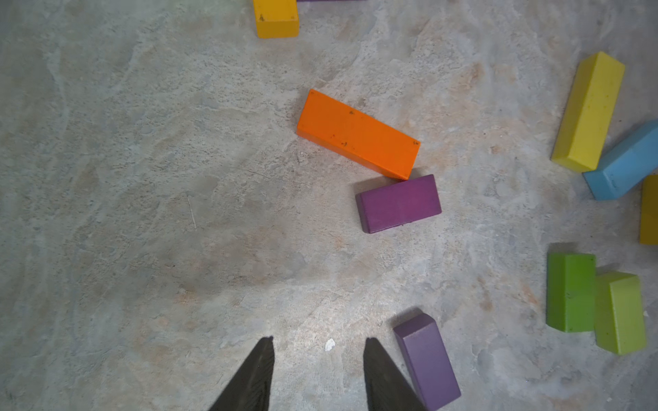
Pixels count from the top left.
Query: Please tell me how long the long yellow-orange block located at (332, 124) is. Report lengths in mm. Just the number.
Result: 87
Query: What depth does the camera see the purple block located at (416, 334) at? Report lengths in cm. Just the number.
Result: 16.8
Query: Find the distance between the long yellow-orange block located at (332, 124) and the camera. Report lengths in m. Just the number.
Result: 0.159
